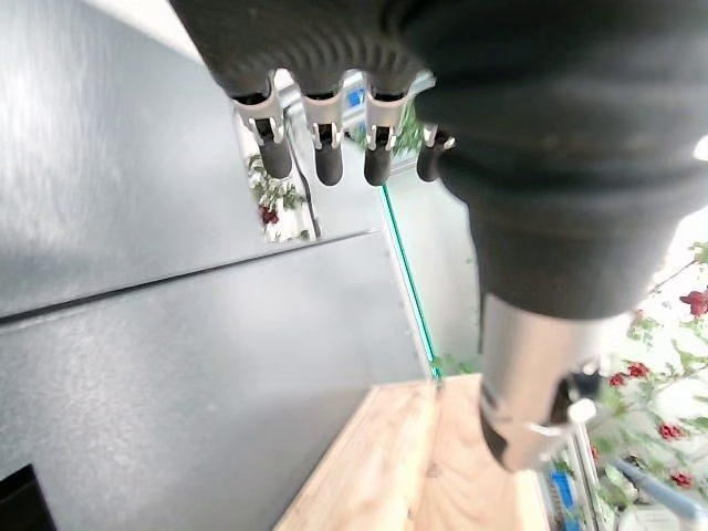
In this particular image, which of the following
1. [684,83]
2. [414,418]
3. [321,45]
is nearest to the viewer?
[684,83]

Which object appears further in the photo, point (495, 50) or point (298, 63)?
point (298, 63)

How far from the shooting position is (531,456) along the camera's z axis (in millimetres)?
80

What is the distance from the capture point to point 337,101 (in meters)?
0.14

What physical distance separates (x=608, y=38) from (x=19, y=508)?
0.19 m

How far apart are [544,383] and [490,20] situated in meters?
0.06

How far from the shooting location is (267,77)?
0.09 metres

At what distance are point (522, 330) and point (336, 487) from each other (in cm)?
25.6

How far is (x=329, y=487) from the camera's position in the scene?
0.27 m

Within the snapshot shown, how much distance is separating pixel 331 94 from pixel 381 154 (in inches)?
1.65

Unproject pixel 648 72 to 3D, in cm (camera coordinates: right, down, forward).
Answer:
(3.4, -2.5, 4.1)

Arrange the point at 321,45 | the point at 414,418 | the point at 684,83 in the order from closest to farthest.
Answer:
the point at 684,83
the point at 321,45
the point at 414,418

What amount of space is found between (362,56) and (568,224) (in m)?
0.05

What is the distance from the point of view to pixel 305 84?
0.11m

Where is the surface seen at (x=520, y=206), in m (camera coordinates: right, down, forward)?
(0.025, -0.012, 0.054)

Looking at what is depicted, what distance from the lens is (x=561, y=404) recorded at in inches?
2.75

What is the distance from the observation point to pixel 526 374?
0.07m

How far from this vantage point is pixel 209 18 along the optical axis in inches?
2.63

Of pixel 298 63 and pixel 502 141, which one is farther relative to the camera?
pixel 298 63

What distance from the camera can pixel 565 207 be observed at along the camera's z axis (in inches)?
1.98

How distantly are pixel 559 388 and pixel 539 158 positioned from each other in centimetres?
4.5

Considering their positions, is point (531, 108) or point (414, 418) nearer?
point (531, 108)

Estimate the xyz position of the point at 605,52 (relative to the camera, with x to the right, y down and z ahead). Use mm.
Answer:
(29, -27, 41)
